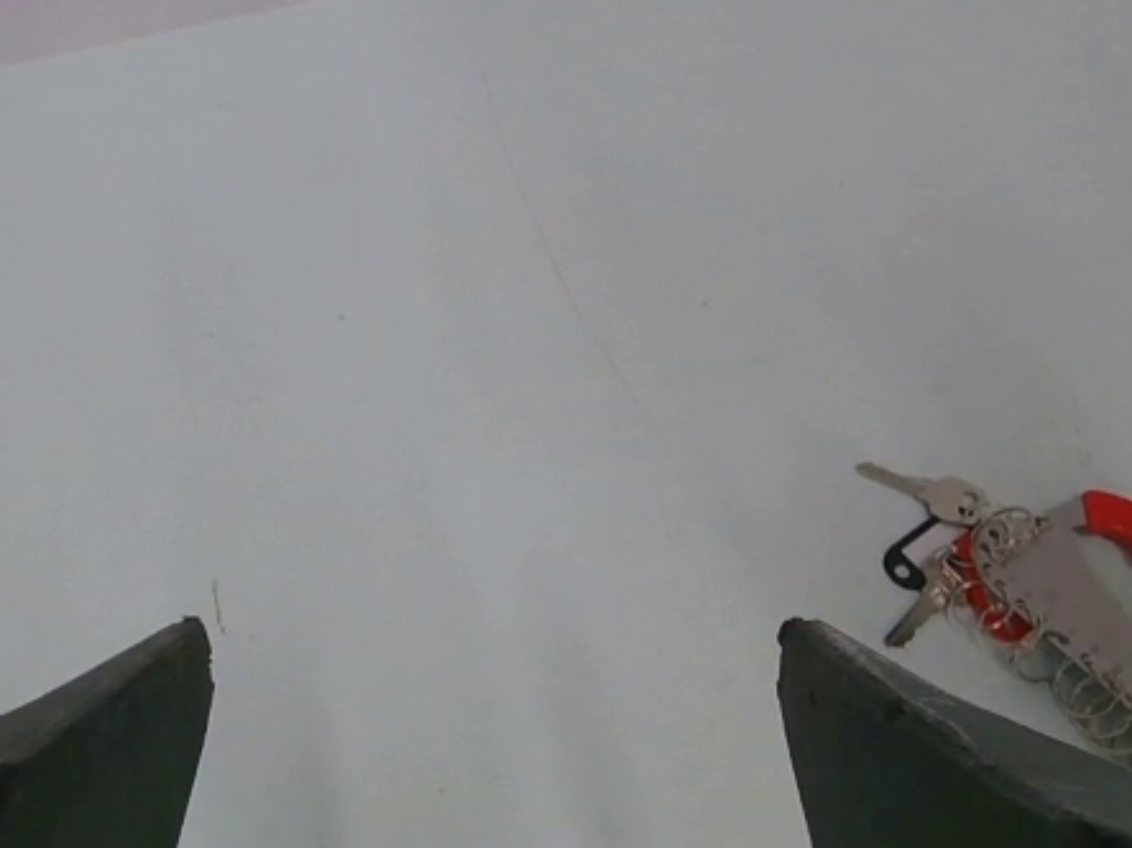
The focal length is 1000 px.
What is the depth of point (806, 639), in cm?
14.0
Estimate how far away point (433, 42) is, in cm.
57.4
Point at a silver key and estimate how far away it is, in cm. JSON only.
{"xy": [956, 501], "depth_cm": 42.5}
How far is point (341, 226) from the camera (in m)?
0.514
